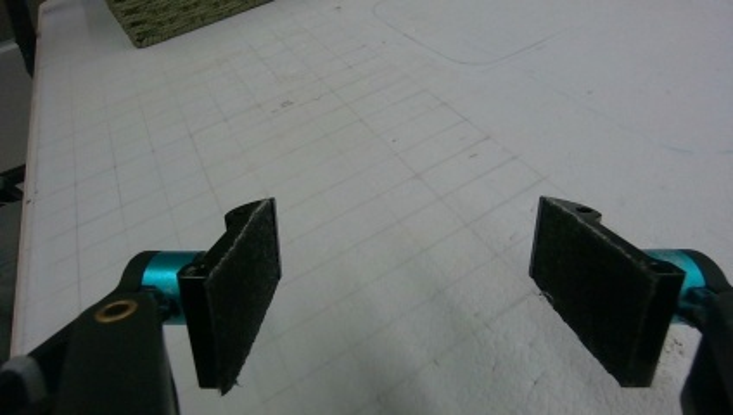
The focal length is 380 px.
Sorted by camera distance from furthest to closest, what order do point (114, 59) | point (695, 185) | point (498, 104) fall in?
point (114, 59) > point (498, 104) > point (695, 185)

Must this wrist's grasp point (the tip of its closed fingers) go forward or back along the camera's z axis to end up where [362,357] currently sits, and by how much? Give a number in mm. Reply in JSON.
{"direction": "forward", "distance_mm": 25}

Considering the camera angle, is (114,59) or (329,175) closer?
(329,175)

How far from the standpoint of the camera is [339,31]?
30.7 centimetres

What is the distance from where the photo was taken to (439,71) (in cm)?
25.1

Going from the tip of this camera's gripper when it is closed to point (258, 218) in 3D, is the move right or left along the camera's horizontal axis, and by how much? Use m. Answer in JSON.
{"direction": "left", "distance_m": 0.035}

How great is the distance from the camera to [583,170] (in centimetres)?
18.1

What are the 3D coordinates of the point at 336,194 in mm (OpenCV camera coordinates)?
(-15, -6, 191)

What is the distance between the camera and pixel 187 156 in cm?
22.7

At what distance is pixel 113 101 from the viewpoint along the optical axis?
0.928ft

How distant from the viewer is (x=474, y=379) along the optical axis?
0.419ft

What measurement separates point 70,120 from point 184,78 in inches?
3.36

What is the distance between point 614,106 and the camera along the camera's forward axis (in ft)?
0.68

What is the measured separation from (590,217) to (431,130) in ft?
0.45

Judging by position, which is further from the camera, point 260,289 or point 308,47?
point 308,47

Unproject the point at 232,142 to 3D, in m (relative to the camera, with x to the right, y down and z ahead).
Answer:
(-0.082, -0.040, 0.230)

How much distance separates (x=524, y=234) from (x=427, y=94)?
0.376 ft

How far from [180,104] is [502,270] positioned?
0.24 m

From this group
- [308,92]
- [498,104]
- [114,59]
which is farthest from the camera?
[114,59]

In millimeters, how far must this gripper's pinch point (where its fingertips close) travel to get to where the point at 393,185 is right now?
80

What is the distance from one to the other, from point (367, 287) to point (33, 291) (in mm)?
159

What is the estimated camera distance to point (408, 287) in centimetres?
15.3

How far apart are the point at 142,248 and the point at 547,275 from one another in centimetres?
18.0

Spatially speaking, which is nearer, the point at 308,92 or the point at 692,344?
the point at 692,344

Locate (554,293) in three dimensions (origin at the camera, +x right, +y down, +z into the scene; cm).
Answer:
(4.7, 2.1, 9.3)

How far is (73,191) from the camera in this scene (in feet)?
0.72

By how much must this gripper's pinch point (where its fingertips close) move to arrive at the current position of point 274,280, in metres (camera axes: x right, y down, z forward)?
(-0.034, 0.014, -0.010)
